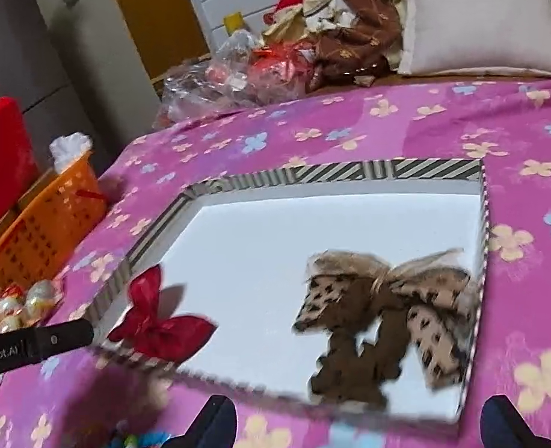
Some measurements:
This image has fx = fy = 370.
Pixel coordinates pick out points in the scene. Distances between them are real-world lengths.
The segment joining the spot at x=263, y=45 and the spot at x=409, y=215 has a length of 0.871 m.
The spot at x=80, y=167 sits 0.583 m from the camera.
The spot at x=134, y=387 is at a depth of 0.270 m.
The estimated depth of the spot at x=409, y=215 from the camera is 0.303 m.
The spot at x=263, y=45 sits 0.989 m from the camera.
